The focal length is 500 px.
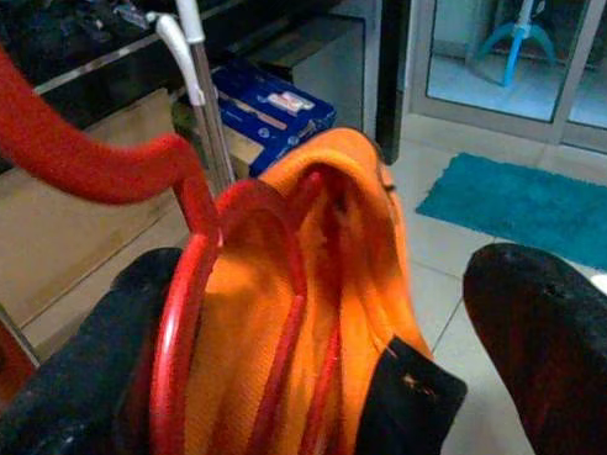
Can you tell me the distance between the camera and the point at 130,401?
0.060 m

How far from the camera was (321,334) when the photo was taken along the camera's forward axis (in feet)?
0.438

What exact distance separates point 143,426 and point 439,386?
3.15 inches

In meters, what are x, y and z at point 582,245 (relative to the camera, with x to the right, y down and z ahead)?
(0.686, 0.046, 1.217)

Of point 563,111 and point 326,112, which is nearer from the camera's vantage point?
point 326,112

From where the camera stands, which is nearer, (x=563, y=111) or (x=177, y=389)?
(x=177, y=389)

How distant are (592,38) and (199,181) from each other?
1524 mm

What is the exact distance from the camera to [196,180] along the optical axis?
7.6 centimetres

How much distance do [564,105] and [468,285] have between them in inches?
61.19

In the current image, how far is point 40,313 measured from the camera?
2.235 feet

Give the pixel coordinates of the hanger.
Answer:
[195, 312]

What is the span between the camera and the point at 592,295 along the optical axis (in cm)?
7.4

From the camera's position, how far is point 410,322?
0.130 meters

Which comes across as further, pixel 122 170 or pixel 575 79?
pixel 575 79

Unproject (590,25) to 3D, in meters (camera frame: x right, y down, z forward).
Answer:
(0.740, -0.522, 1.281)

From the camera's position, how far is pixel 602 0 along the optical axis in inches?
48.70

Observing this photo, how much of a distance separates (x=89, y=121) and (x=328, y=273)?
22.65 inches

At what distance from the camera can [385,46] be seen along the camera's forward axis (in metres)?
1.331
